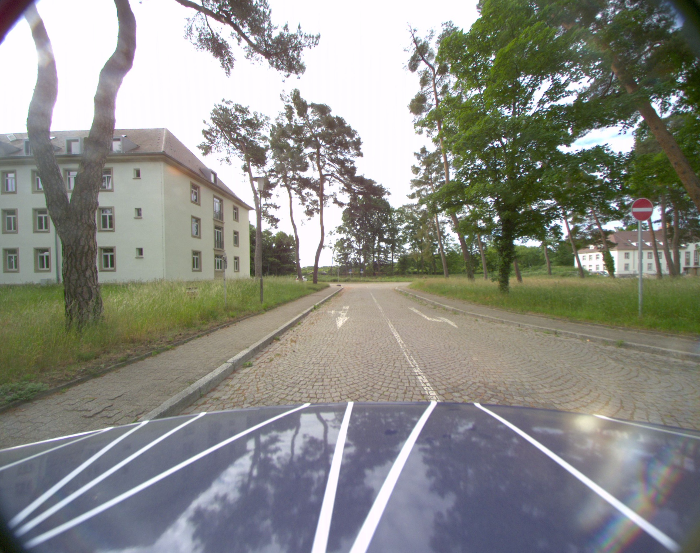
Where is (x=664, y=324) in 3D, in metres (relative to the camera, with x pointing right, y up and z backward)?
(7.48, -1.07, -5.88)

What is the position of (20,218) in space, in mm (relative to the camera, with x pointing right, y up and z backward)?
(-29632, 5470, -21987)

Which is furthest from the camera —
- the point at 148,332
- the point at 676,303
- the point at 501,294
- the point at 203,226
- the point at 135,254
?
the point at 203,226

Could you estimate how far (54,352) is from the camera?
4.19 metres

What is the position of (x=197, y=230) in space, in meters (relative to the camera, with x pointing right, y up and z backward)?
(-16.42, 5.22, -26.21)

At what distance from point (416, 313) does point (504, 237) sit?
5748 mm

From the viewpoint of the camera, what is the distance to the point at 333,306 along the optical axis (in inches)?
510

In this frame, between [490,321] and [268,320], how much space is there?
7652 mm

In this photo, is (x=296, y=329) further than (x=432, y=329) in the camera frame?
Yes

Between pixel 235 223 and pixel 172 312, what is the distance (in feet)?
99.8

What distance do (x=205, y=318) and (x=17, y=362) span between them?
11.5 feet

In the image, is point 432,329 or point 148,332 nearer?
point 148,332

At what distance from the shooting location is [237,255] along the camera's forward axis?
1338 inches

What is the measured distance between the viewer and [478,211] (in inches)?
549

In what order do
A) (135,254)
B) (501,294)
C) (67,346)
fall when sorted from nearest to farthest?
(67,346)
(501,294)
(135,254)

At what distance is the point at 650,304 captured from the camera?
6539 millimetres

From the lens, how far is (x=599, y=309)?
720 centimetres

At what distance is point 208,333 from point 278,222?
1386 centimetres

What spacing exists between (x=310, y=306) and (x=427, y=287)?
40.6 feet

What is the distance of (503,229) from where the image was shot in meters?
11.3

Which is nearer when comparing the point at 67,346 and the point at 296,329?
the point at 67,346

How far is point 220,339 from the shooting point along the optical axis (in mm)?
6142

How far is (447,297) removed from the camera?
15149mm
